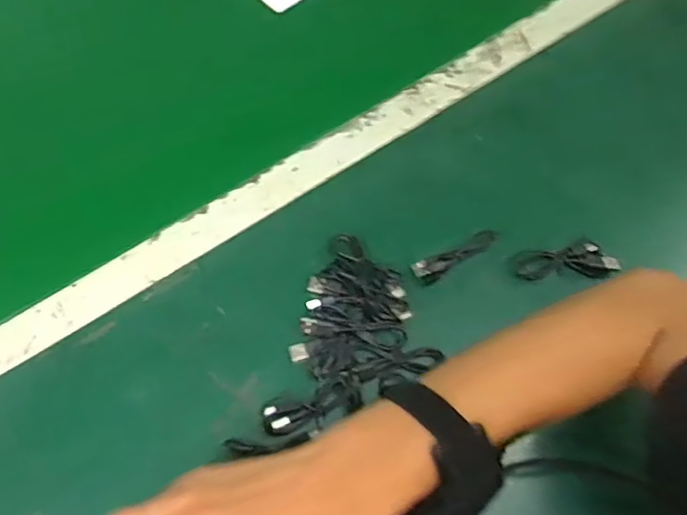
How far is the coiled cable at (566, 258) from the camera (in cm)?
50.0
